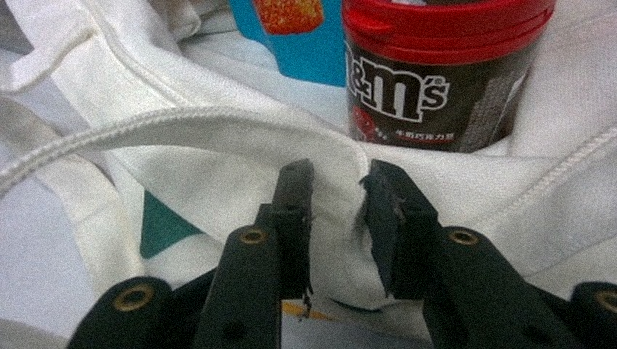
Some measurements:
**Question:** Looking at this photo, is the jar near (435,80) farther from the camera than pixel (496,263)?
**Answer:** yes

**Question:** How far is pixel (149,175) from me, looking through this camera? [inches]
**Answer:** 3.8 in

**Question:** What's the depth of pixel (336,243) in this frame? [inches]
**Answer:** 3.6 in

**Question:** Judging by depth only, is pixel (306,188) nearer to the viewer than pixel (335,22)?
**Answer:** yes

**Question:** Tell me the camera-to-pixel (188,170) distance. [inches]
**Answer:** 3.9 in

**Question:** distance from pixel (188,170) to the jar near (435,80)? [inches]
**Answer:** 3.1 in

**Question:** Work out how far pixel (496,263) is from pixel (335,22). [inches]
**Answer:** 5.2 in

